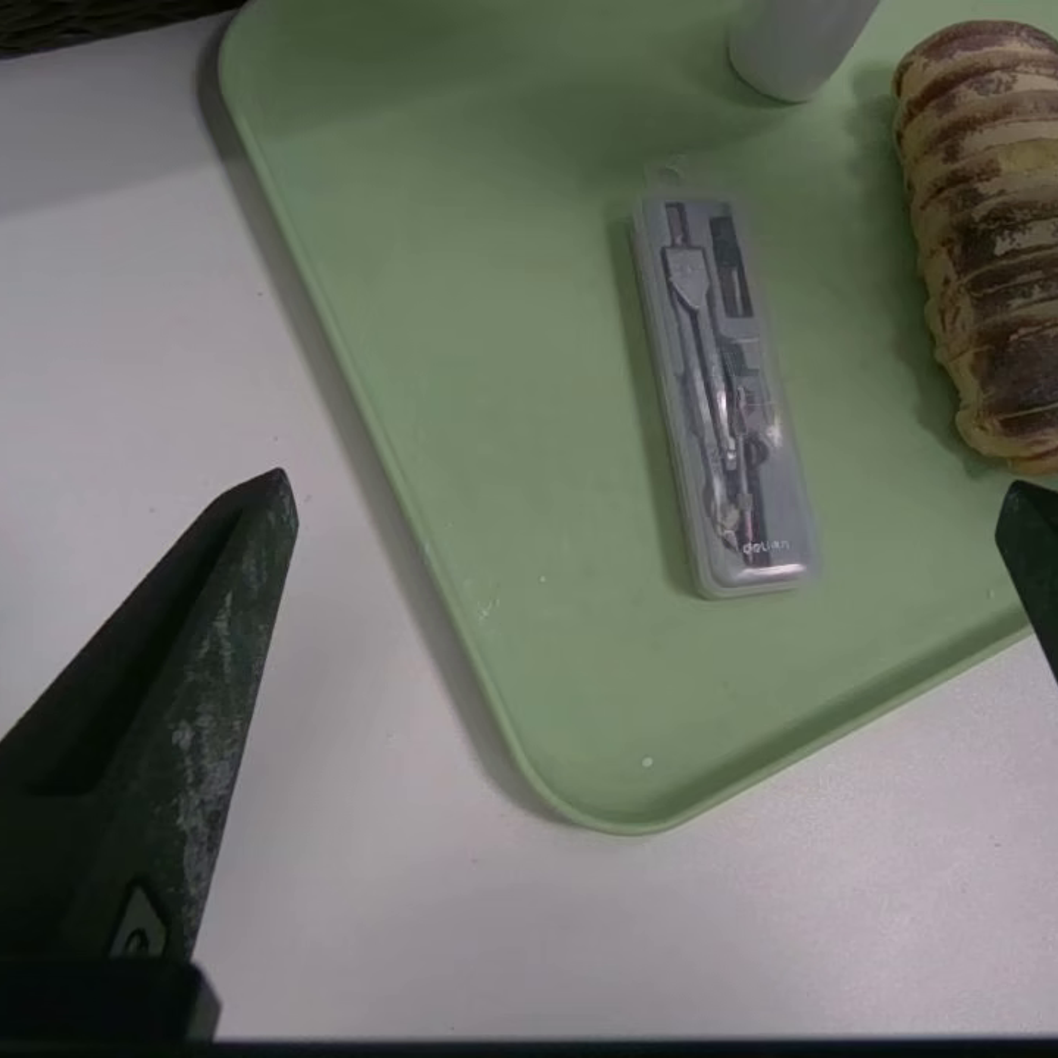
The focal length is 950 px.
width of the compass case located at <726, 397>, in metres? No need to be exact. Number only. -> 0.03
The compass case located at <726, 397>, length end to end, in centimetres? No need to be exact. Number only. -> 12
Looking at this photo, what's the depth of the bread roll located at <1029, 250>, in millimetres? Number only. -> 278
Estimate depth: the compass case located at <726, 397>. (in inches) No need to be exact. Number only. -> 11
